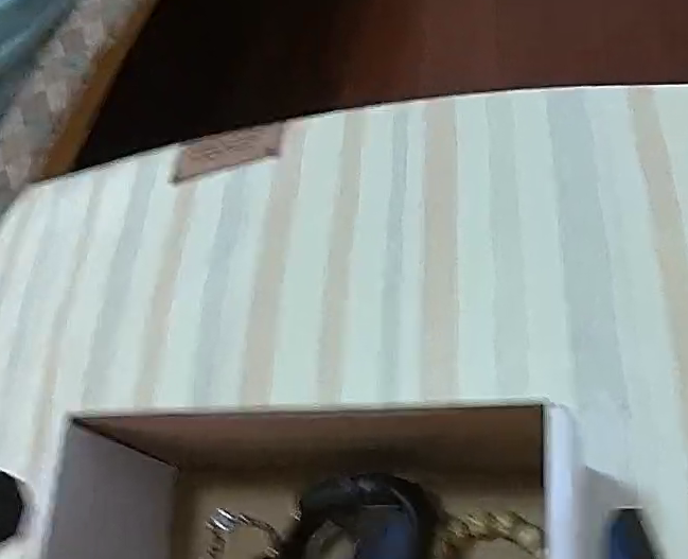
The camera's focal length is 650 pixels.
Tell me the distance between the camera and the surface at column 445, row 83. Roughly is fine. 99 cm
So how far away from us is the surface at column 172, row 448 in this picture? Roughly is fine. 24 cm
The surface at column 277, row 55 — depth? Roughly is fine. 120 cm
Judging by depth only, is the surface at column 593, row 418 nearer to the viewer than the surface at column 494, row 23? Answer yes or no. Yes
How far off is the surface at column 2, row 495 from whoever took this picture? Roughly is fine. 15 cm
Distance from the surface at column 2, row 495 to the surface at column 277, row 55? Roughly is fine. 115 cm
